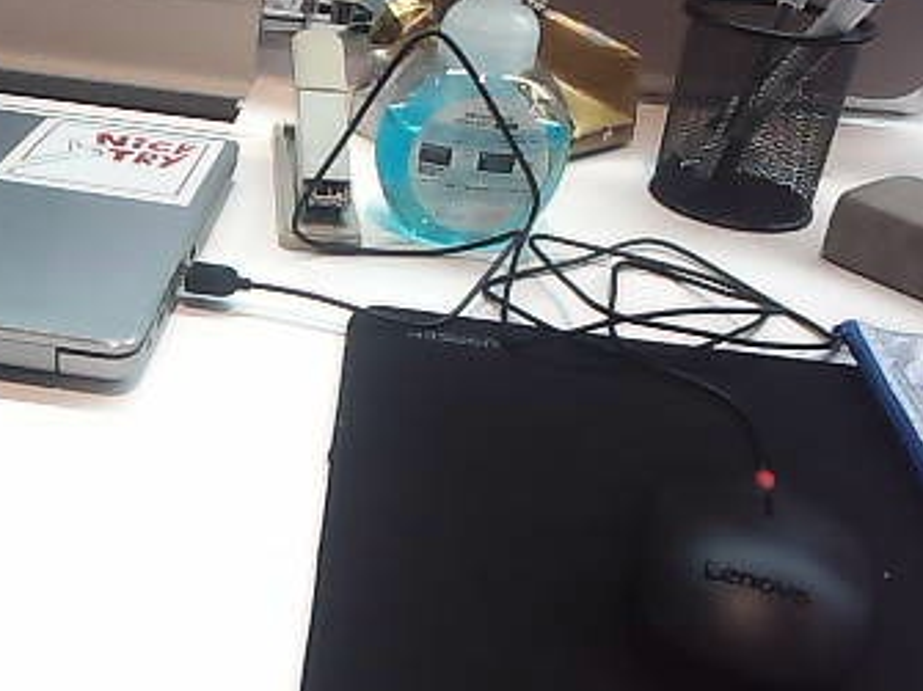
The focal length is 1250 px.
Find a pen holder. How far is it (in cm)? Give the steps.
Pixel: (759, 108)
Edge pixels: (676, 90), (831, 140)
Apparent size = sqrt((831 - 676)**2 + (140 - 90)**2) = 163 px
Physical size ~ 8.0 cm
Depth = focal length * physical size / apparent size = 1250 * 8.0 / 163 = 61.3 cm
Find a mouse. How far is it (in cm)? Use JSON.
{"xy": [756, 590], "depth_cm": 32.9}
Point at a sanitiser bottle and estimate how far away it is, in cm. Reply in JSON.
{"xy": [475, 108], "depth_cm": 55.5}
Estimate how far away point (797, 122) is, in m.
0.63
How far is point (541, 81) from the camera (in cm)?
57.0
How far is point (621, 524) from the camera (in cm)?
39.7
